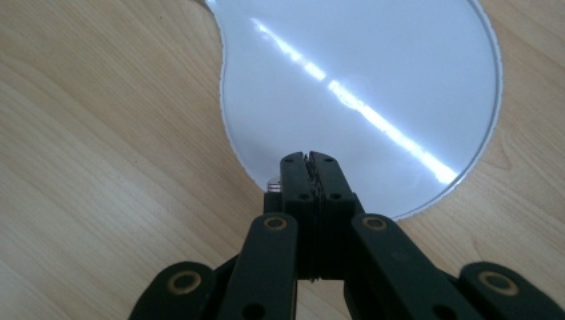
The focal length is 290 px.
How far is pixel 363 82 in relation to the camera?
17.8 cm

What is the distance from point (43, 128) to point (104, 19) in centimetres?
9.2

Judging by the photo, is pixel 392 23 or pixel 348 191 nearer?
pixel 348 191

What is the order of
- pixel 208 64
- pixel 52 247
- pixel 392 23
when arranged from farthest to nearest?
1. pixel 52 247
2. pixel 208 64
3. pixel 392 23

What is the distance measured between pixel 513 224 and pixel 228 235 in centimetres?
19.0

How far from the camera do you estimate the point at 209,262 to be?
0.684 ft

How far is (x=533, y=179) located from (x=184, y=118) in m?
0.233

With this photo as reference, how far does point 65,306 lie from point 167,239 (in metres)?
0.102

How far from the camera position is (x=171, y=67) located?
0.198 meters

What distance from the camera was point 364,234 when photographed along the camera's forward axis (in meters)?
0.069

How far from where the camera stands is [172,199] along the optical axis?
207 millimetres

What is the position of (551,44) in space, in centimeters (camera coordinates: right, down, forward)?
(16.4, -7.1, 17.6)

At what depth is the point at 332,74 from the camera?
0.590 ft

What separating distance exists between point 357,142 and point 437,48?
0.073m

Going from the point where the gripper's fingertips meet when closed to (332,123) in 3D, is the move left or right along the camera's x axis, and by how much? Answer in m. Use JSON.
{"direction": "right", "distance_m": 0.023}

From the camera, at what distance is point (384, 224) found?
7.4cm

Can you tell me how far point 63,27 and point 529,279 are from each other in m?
0.362

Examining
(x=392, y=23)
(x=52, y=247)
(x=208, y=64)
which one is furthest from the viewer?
(x=52, y=247)

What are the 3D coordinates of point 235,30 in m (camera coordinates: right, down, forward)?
(-0.029, -0.082, 0.182)

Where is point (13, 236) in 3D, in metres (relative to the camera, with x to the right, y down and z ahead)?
(-0.207, 0.059, 0.222)

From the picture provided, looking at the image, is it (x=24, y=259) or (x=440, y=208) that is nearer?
(x=440, y=208)

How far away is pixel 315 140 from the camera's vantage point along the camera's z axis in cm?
18.3

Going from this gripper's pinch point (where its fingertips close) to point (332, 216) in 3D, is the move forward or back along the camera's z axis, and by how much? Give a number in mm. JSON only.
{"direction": "back", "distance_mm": 31}

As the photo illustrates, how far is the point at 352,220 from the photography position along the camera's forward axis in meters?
0.075

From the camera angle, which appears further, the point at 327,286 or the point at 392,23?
the point at 327,286

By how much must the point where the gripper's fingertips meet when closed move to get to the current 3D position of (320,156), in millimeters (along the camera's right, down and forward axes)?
(7, -10, 7)

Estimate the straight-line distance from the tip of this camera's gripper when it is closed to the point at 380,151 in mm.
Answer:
87
